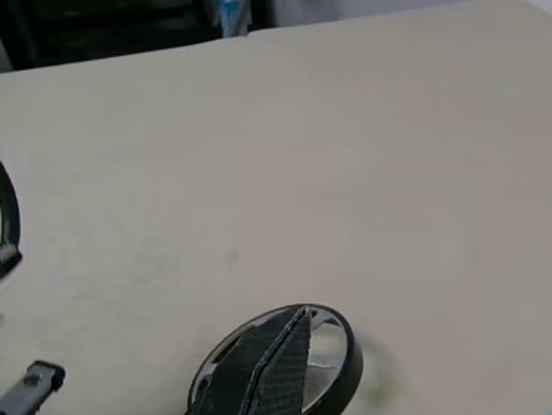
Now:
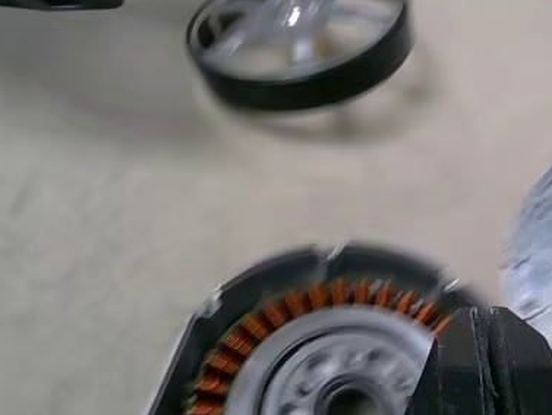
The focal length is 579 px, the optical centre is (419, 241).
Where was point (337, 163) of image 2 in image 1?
out of view
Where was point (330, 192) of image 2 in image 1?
out of view
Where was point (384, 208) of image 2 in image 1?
out of view
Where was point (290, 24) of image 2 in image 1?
hidden
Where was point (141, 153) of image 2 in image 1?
out of view
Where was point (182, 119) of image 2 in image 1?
out of view
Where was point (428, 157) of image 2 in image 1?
out of view
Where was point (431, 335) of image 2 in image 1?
out of view
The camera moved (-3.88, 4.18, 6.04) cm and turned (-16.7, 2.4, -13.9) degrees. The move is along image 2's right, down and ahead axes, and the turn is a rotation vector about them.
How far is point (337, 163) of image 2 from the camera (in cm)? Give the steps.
Same point in image 1: out of view, so can't triangulate
Estimated depth: about 20.2 cm
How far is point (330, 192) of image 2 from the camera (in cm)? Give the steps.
Same point in image 1: out of view, so can't triangulate
Estimated depth: about 19.4 cm
